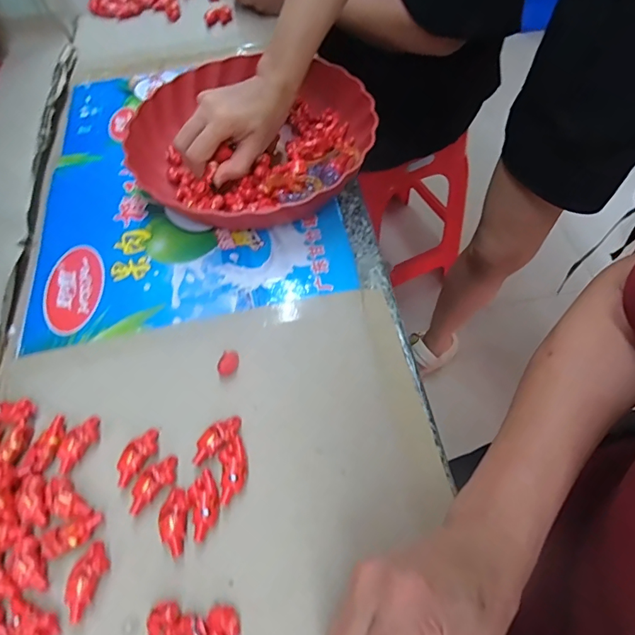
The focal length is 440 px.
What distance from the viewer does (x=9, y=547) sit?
0.936 feet

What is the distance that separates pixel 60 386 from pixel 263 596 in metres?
0.221

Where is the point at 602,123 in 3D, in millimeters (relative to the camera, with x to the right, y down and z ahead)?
(320, -218, 494)

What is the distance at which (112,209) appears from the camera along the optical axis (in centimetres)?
45.4

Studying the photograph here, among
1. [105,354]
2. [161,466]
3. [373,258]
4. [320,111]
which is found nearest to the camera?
[161,466]

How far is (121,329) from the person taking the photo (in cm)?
37.5

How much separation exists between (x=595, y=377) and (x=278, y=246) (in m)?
0.274

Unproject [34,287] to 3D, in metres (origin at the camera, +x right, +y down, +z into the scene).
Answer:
(-0.263, -0.028, 0.409)

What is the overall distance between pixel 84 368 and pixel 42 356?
0.134ft

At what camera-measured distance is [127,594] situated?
27.2 centimetres

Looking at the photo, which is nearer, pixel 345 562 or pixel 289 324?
pixel 345 562

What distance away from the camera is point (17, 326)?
39.0 cm

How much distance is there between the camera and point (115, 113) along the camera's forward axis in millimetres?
533

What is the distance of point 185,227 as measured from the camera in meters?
0.432

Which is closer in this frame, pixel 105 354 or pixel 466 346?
pixel 105 354

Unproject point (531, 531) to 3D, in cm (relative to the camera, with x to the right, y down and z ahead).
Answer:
(11.8, 11.8, 24.3)

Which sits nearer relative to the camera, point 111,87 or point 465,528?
point 465,528

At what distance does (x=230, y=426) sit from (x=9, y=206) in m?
0.328

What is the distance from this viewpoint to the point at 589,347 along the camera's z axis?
30.4 cm

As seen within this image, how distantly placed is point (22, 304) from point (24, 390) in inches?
3.73

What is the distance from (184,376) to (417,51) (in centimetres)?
53.8

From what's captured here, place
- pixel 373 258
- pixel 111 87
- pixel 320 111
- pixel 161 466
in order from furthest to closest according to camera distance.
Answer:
pixel 111 87
pixel 320 111
pixel 373 258
pixel 161 466

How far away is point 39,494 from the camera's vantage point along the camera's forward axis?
30.0 centimetres
